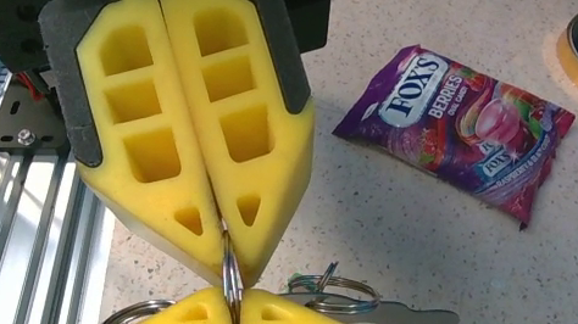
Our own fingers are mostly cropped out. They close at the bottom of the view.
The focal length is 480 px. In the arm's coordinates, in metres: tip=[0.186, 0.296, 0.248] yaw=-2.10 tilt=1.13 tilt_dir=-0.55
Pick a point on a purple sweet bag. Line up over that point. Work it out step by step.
Purple sweet bag: pixel (456, 128)
Where the gripper would land: below the picture
Offset right in the picture ≈ 0.186 m
Offset up in the picture ≈ 0.217 m
Picture right, in the arm's axes = (cos(yaw), sin(yaw)) = (cos(-2.10), sin(-2.10)) = (-0.505, -0.863)
Picture up, in the arm's axes = (-sin(yaw), cos(yaw)) = (0.863, -0.505)
Move = offset right * picture right + offset up * picture up = 0.186 * (-0.505, -0.863) + 0.217 * (0.863, -0.505) = (0.093, -0.270) m
Target = tip + move = (0.186, 0.296) + (0.093, -0.270) = (0.279, 0.026) m
Length of the move = sqrt(0.093^2 + (-0.270)^2) = 0.286 m
Lined up before the move (within 0.02 m)? 0.286 >= 0.02, so no
